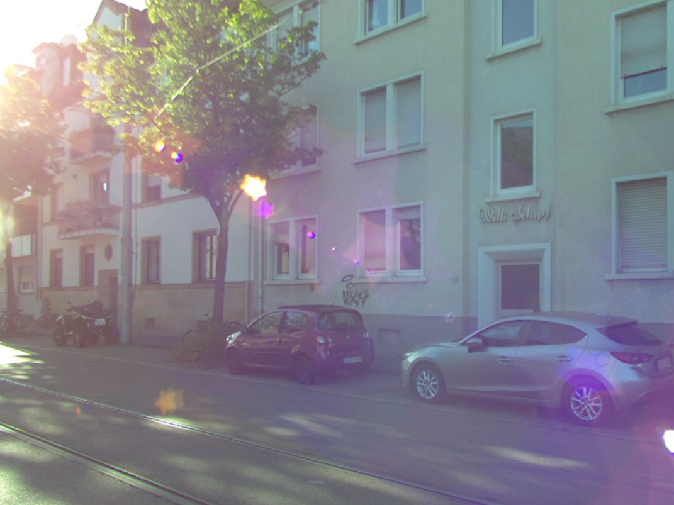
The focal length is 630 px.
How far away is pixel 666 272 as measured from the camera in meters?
10.5

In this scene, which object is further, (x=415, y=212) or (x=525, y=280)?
(x=415, y=212)

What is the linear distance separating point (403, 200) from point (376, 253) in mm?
1610

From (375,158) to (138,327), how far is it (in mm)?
13372

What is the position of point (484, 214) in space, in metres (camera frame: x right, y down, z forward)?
(3.30, -0.82, 13.78)

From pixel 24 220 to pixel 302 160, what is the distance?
84.0ft

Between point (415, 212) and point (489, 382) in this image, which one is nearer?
point (489, 382)

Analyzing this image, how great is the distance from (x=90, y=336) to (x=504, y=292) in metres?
14.2

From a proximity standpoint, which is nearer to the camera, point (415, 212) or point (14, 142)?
point (415, 212)

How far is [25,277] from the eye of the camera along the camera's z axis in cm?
3445

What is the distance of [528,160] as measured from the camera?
15.9 metres

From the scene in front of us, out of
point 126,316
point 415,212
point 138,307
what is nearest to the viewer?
point 415,212

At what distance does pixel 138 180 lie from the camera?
83.5 ft

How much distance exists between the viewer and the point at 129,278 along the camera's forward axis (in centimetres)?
2172

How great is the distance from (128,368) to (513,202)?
9.91 meters

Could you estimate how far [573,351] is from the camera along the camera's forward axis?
815cm

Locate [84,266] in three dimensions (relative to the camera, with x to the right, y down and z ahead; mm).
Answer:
(-11170, 650, 29343)

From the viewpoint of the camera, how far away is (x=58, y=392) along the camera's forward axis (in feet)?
35.5

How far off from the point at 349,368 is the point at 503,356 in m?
4.00

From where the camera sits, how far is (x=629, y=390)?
24.7ft

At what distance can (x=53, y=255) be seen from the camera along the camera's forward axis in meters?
31.9

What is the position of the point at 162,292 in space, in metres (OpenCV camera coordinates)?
(-6.29, 1.46, 23.63)

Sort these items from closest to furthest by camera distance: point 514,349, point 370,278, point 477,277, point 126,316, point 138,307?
point 514,349
point 477,277
point 370,278
point 126,316
point 138,307
